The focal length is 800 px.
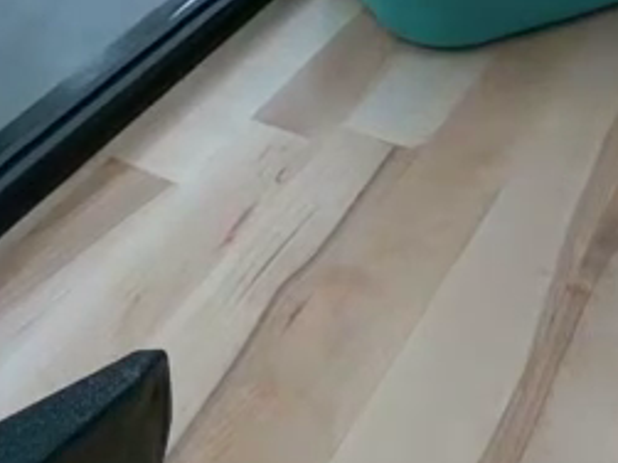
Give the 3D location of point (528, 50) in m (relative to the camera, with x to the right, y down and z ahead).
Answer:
(0.117, -0.096, 0.418)

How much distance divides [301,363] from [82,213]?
0.13 metres

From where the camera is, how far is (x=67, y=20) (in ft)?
7.17

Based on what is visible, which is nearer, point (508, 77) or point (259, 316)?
point (259, 316)

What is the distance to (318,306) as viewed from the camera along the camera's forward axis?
1.034 ft

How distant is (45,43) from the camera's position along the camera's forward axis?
2.12 meters

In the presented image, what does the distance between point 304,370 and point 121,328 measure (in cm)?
7.6

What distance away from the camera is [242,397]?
0.29 m

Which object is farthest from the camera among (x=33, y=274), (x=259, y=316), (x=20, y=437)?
(x=33, y=274)

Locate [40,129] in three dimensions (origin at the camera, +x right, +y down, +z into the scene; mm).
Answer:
(-124, -47, 381)

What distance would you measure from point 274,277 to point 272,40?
172mm

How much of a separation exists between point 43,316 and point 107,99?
0.12m

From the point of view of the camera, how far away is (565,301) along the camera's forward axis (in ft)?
1.00

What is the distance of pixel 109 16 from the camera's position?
85.69 inches

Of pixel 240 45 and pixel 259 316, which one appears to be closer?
pixel 259 316

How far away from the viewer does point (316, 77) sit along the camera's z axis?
0.42m

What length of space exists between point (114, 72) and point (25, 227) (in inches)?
3.70

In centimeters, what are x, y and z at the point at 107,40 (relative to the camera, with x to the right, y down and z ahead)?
(-51.5, -49.0, 209.8)

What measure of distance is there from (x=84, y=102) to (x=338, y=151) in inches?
4.94

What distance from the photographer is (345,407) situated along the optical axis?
0.927 feet

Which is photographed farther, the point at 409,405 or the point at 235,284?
the point at 235,284

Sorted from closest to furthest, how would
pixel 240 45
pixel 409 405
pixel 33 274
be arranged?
pixel 409 405 → pixel 33 274 → pixel 240 45

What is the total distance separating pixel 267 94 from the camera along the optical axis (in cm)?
41.4
